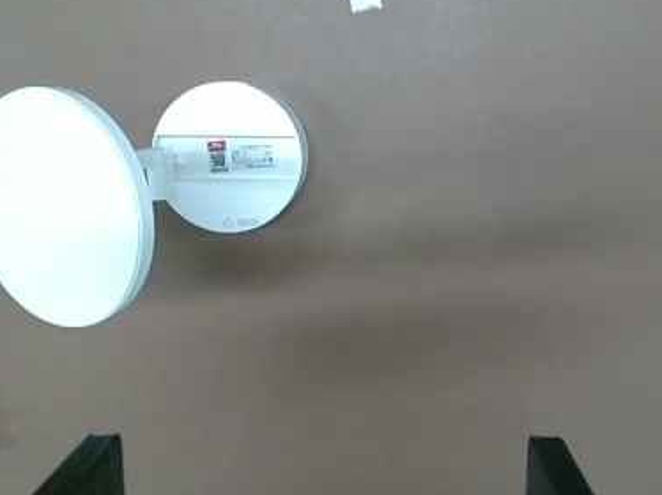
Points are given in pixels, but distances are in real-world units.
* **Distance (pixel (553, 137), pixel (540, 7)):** 10 centimeters.
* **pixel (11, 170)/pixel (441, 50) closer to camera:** Pixel (11, 170).
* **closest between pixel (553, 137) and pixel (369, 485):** Pixel (553, 137).
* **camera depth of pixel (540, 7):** 51 centimeters.
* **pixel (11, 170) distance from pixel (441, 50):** 33 centimeters.
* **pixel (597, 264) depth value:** 55 centimeters.
